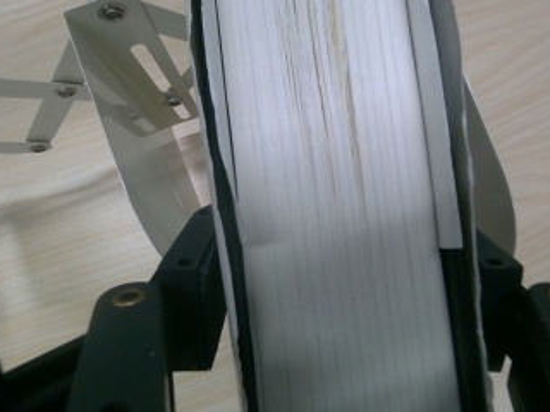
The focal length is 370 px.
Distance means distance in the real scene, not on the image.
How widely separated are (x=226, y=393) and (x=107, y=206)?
15.6 centimetres

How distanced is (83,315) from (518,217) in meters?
0.326

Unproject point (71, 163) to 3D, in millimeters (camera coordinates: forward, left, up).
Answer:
(272, 147, 30)

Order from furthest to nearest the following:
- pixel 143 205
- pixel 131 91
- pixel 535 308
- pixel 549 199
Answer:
pixel 549 199, pixel 131 91, pixel 143 205, pixel 535 308

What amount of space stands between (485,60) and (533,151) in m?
0.082

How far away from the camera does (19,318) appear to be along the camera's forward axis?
0.848 ft

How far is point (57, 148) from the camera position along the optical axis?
0.895ft

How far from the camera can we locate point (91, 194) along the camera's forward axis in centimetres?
27.0

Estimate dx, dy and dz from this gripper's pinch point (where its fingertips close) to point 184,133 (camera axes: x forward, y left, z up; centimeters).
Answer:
(16.6, 8.0, 6.2)

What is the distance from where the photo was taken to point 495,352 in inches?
2.97

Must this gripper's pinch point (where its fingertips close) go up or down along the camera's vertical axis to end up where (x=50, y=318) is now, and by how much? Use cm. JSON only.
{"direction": "down", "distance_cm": 7.0}

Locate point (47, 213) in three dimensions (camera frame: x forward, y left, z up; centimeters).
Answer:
(26.7, 16.1, -0.6)

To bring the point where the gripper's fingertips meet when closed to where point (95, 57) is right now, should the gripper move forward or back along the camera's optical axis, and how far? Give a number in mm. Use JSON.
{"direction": "forward", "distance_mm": 26}

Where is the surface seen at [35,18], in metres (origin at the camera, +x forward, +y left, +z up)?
(0.284, 0.180, 0.142)

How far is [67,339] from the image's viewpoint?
25.8cm

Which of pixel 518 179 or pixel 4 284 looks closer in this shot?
pixel 4 284

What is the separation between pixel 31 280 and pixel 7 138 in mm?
104

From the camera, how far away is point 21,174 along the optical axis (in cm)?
27.0

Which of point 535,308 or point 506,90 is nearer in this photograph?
point 535,308

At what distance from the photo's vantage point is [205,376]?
0.258m

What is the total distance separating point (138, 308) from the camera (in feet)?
0.221

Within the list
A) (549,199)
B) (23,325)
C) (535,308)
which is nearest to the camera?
(535,308)

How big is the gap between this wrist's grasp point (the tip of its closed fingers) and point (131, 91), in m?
0.119

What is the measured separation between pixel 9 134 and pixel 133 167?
203 mm

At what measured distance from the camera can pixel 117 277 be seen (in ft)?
0.866

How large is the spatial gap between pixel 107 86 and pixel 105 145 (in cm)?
14.7

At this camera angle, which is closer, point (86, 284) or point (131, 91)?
point (131, 91)
